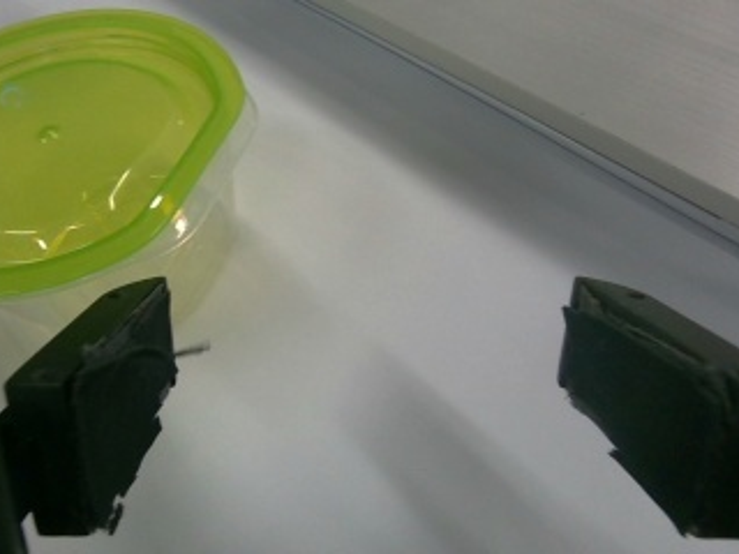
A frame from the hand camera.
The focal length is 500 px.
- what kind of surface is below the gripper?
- it's a plain, smooth whitish surface.
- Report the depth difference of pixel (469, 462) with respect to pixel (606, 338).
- 57 mm
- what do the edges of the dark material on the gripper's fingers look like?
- ragged and torn
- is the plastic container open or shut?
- it's shut, with its lid on.
